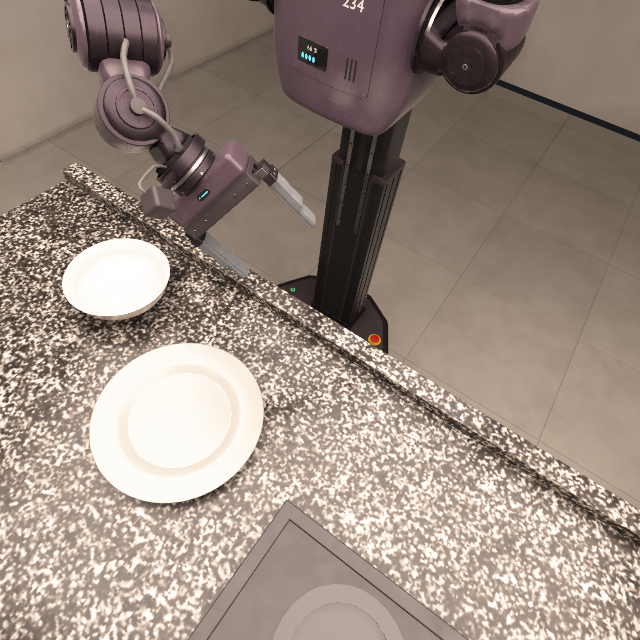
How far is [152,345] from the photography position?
0.763 m

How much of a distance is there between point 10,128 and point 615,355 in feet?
10.546

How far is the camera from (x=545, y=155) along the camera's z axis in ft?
9.426

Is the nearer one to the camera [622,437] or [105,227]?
[105,227]

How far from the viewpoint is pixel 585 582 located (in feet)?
2.012

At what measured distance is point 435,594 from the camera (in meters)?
0.588

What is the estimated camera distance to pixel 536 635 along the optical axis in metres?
0.572

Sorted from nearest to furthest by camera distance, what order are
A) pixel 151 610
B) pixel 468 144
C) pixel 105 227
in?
pixel 151 610, pixel 105 227, pixel 468 144

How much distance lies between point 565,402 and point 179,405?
1.698 m

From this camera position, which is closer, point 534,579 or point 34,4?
point 534,579

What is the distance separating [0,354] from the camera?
0.727 metres

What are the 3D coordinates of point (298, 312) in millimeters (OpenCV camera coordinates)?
(-39, -14, 802)

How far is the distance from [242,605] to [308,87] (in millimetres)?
827

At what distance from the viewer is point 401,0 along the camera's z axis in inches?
24.74

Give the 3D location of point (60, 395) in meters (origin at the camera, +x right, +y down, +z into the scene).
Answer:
(-0.413, 0.120, 0.697)

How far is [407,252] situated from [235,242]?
872 millimetres

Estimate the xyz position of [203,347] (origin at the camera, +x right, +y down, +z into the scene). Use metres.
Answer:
(-0.200, 0.047, 0.751)

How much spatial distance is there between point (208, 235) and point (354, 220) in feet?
2.415

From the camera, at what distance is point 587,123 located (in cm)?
316.0

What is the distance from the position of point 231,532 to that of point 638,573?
58.3cm

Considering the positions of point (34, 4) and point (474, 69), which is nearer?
point (474, 69)

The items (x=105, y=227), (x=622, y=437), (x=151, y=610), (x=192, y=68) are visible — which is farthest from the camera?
(x=192, y=68)

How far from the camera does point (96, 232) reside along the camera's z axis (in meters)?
0.901
